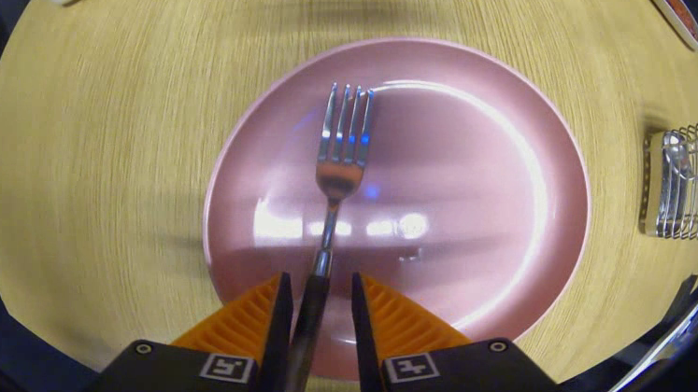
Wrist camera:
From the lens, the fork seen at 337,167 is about 153 millimetres away.
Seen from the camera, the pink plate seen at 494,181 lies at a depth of 160 millimetres.
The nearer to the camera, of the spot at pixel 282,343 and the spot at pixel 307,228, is the spot at pixel 282,343.
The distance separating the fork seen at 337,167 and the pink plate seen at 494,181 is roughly 89 millimetres.
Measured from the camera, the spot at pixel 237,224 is 147 millimetres away.
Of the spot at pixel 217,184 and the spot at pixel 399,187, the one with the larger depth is the spot at pixel 399,187.
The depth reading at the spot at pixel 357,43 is 130 millimetres.
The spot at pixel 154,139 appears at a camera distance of 163 millimetres.
